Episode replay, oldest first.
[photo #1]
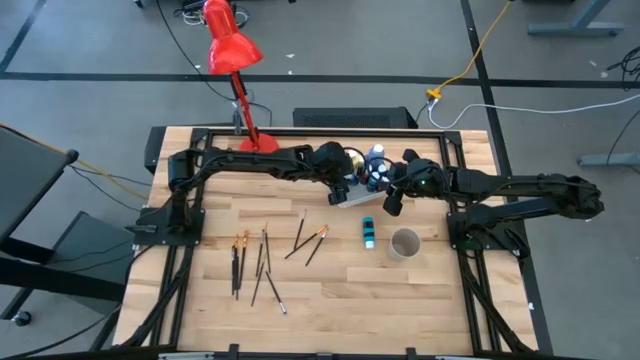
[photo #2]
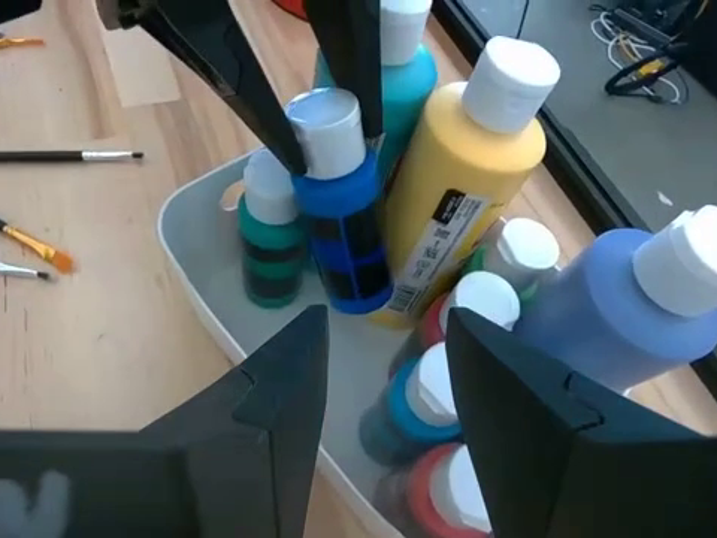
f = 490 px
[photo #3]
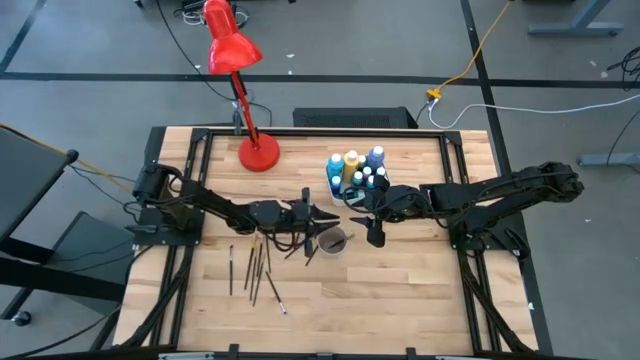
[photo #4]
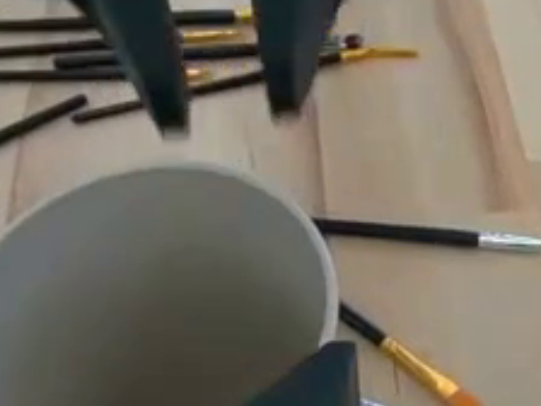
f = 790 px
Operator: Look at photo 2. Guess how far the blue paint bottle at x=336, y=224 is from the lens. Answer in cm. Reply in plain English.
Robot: It's roughly 18.7 cm from the lens.
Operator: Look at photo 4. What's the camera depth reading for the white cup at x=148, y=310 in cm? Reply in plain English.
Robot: Depth: 22.8 cm.
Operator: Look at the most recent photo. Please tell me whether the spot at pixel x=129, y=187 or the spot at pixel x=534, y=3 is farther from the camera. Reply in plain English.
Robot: The spot at pixel x=534, y=3, I'd say.
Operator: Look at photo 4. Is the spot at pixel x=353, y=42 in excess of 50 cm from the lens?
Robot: No
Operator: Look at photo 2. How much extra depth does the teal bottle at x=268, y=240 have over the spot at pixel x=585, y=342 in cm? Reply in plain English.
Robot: Around 6.0 cm deeper.
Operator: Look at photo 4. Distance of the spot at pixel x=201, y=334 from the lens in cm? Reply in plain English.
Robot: About 23.5 cm from the camera.
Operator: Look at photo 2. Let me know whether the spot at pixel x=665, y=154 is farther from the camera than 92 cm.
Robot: Yes
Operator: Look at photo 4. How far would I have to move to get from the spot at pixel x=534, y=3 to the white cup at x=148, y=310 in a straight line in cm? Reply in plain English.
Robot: Roughly 28.5 cm.
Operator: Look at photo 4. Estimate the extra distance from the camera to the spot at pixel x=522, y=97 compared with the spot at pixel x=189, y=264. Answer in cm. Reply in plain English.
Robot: Approximately 15.0 cm.
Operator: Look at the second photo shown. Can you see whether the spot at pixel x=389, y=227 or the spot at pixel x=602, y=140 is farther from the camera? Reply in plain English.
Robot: Looks like the spot at pixel x=602, y=140.
